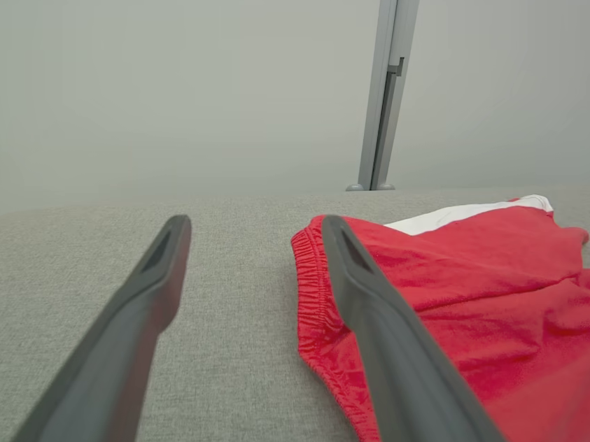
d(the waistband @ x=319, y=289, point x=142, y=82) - 23.4 inches.
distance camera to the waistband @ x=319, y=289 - 9.2 inches.
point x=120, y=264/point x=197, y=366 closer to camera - Point x=197, y=366.
